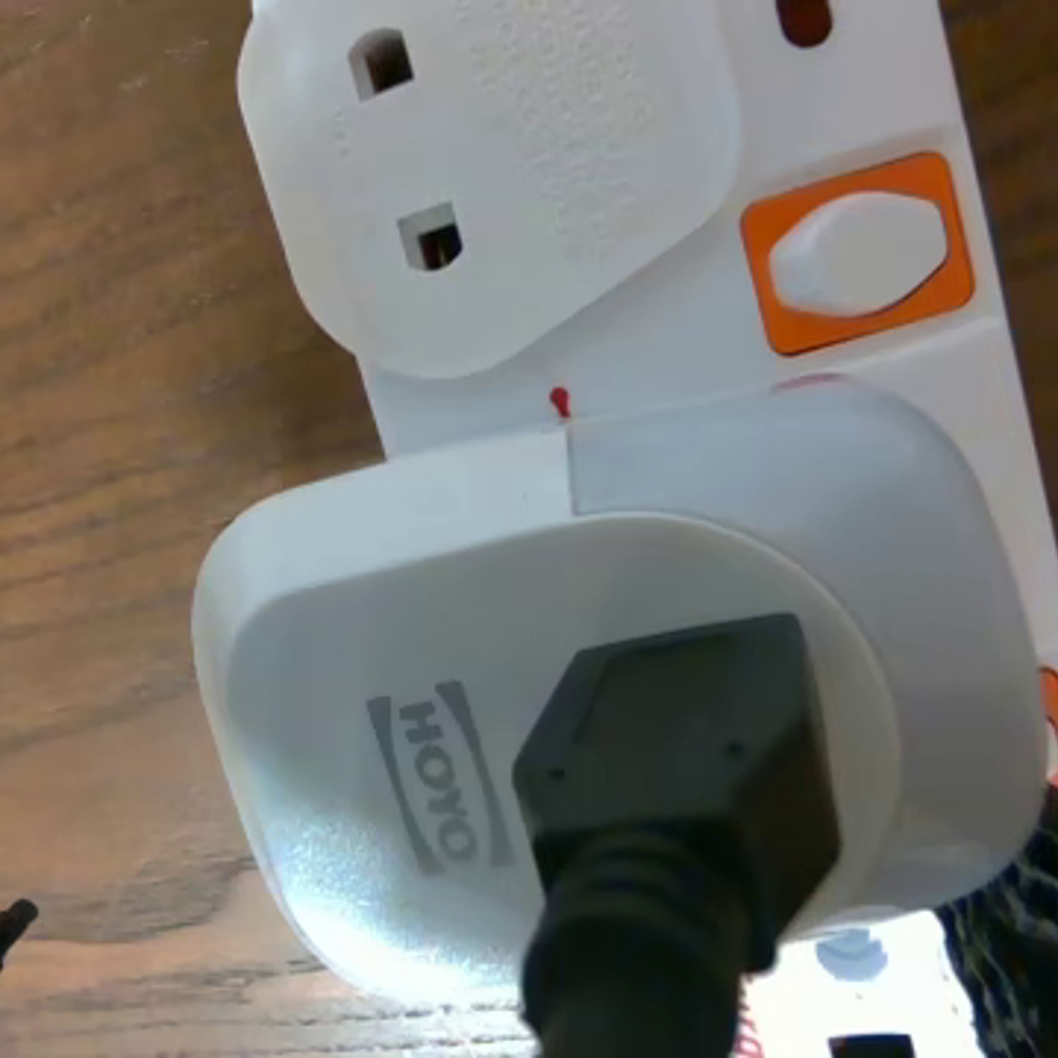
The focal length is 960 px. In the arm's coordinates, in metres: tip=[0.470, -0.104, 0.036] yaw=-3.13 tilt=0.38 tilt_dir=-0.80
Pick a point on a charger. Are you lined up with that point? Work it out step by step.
Charger: pixel (662, 780)
Spot straight below the gripper: (412, 874)
Offset right in the image ≈ 0.024 m
Offset up in the image ≈ 0.031 m
Image right, in the arm's axes = (cos(yaw), sin(yaw)) = (cos(-3.13), sin(-3.13)) = (-1.000, -0.012)
Image up, in the arm's axes = (-sin(yaw), cos(yaw)) = (0.012, -1.000)
Move = offset right × image right + offset up × image up = 0.024 × (-1.000, -0.012) + 0.031 × (0.012, -1.000) = (-0.024, -0.031) m
Target = tip + move = (0.470, -0.104) + (-0.024, -0.031) = (0.446, -0.135) m
Distance to move = √((-0.024)² + (-0.031)²) = 0.039 m
Lined up (within 0.02 m)? 0.039 ≥ 0.02, so no
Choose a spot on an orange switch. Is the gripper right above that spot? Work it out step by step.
Orange switch: pixel (859, 251)
Spot straight below the gripper: (412, 874)
Offset right in the image ≈ 0.040 m
Offset up in the image ≈ 0.062 m
Image right, in the arm's axes = (cos(yaw), sin(yaw)) = (cos(-3.13), sin(-3.13)) = (-1.000, -0.012)
Image up, in the arm's axes = (-sin(yaw), cos(yaw)) = (0.012, -1.000)
Move = offset right × image right + offset up × image up = 0.040 × (-1.000, -0.012) + 0.062 × (0.012, -1.000) = (-0.039, -0.062) m
Target = tip + move = (0.470, -0.104) + (-0.039, -0.062) = (0.431, -0.166) m
Distance to move = √((-0.039)² + (-0.062)²) = 0.073 m
Lined up (within 0.02 m)? 0.073 ≥ 0.02, so no
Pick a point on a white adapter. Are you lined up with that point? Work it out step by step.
White adapter: pixel (362, 677)
Spot straight below the gripper: (412, 874)
Offset right in the image ≈ 0.000 m
Offset up in the image ≈ 0.025 m
Image right, in the arm's axes = (cos(yaw), sin(yaw)) = (cos(-3.13), sin(-3.13)) = (-1.000, -0.012)
Image up, in the arm's axes = (-sin(yaw), cos(yaw)) = (0.012, -1.000)
Move = offset right × image right + offset up × image up = 0.000 × (-1.000, -0.012) + 0.025 × (0.012, -1.000) = (0.000, -0.025) m
Target = tip + move = (0.470, -0.104) + (0.000, -0.025) = (0.470, -0.129) m
Distance to move = √(0.000² + (-0.025)²) = 0.025 m
Lined up (within 0.02 m)? 0.025 ≥ 0.02, so no
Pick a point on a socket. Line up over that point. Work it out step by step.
Socket: pixel (983, 412)
Spot straight below the gripper: (412, 874)
Offset right in the image ≈ 0.054 m
Offset up in the image ≈ 0.046 m
Image right, in the arm's axes = (cos(yaw), sin(yaw)) = (cos(-3.13), sin(-3.13)) = (-1.000, -0.012)
Image up, in the arm's axes = (-sin(yaw), cos(yaw)) = (0.012, -1.000)
Move = offset right × image right + offset up × image up = 0.054 × (-1.000, -0.012) + 0.046 × (0.012, -1.000) = (-0.053, -0.047) m
Target = tip + move = (0.470, -0.104) + (-0.053, -0.047) = (0.417, -0.151) m
Distance to move = √((-0.053)² + (-0.047)²) = 0.071 m
Lined up to begin with (within 0.02 m)? 0.071 ≥ 0.02, so no
